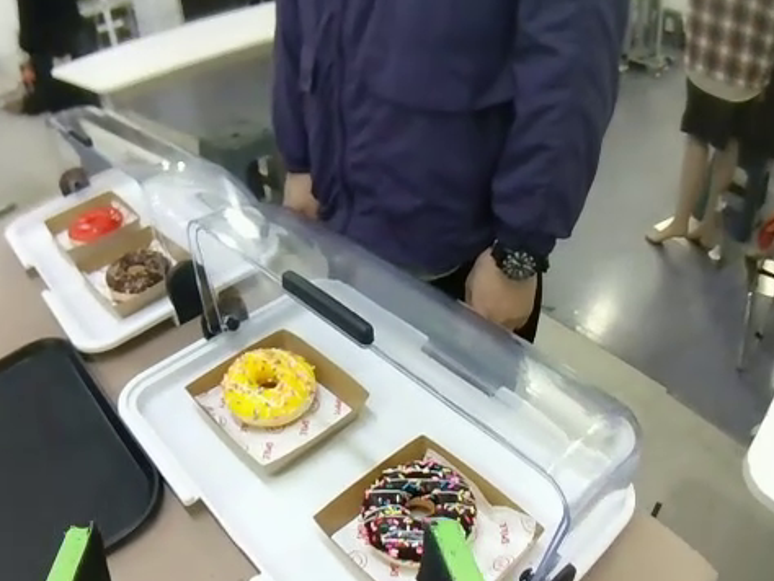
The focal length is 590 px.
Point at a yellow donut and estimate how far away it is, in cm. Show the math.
Pixel: (270, 385)
Edges: (222, 387), (315, 387)
Apparent size = 315 - 222 = 93 px
Real size ≈ 9.2 cm
Depth = focal length · real size / apparent size = 590 · 9.2 / 93 = 58.4 cm
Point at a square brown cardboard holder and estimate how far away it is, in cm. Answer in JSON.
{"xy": [330, 377], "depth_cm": 59.8}
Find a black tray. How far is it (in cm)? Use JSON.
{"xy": [18, 456], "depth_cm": 59.7}
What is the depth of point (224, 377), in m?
0.597
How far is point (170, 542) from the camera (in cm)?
50.4
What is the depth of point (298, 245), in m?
0.519
